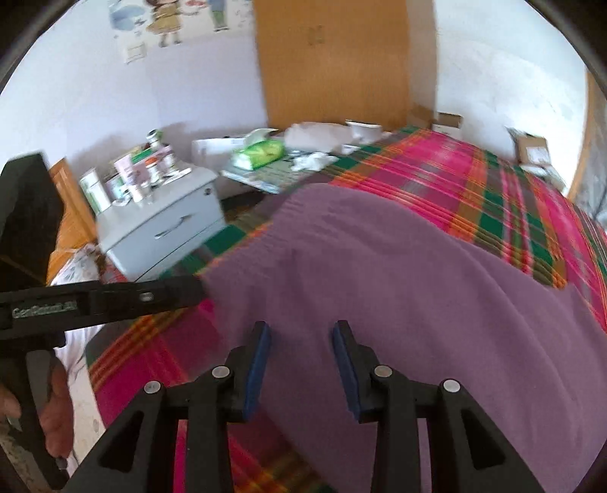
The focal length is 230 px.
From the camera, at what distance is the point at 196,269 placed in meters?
0.183

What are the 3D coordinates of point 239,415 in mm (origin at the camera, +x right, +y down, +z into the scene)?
(-20, 47, 60)

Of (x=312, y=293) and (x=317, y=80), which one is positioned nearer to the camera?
(x=312, y=293)

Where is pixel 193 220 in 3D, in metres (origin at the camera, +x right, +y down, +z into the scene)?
(-0.340, -0.140, 0.669)

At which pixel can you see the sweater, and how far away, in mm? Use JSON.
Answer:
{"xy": [398, 284], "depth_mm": 134}

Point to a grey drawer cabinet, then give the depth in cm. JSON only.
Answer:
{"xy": [163, 224], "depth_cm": 59.5}

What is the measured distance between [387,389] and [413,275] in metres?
0.091

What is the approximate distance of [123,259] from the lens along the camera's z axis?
0.534 metres

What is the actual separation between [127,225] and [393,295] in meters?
0.688

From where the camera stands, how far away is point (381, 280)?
5.44 inches

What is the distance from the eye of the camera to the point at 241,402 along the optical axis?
0.063m

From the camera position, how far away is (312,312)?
0.435ft

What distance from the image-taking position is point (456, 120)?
2.894ft

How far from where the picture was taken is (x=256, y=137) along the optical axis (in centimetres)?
61.4

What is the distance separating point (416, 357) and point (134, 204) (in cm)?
82.1

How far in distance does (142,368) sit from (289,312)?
4.29 inches

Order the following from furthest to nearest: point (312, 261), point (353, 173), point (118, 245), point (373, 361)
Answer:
1. point (118, 245)
2. point (353, 173)
3. point (312, 261)
4. point (373, 361)

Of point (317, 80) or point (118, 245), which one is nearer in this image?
point (118, 245)

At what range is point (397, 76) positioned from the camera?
1.968ft
